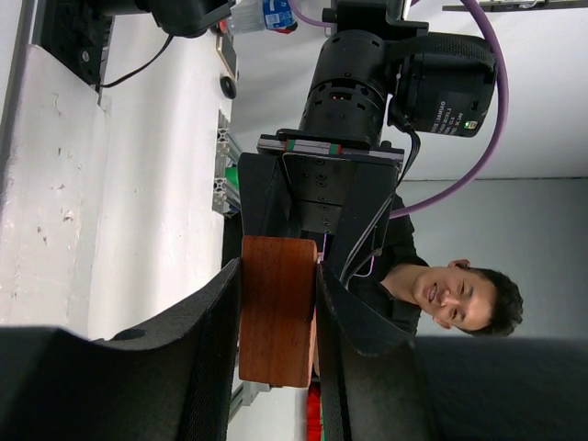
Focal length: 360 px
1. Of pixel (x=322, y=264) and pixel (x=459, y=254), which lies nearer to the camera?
pixel (x=322, y=264)
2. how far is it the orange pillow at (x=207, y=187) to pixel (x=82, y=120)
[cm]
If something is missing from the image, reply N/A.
N/A
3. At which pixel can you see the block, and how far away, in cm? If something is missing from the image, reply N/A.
(x=278, y=312), 13.8 cm
